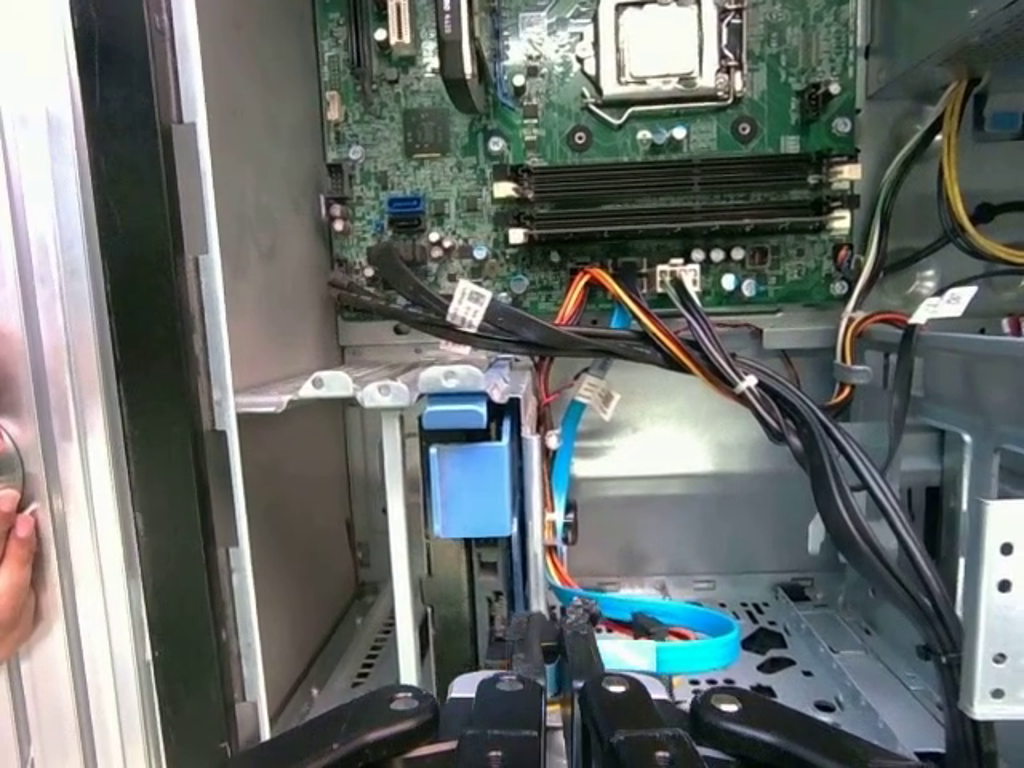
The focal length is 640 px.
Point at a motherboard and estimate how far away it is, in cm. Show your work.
Position in the image: (524, 143)
Edge pixels: (325, 158), (855, 158)
Size in pixels = 855 − 325 = 530 px
Real size ≈ 24.1 cm
Depth = focal length × real size ÷ size in pixels = 640 × 24.1 ÷ 530 = 29.1 cm
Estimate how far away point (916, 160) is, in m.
0.278
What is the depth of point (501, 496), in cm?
17.3
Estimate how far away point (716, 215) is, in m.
0.285
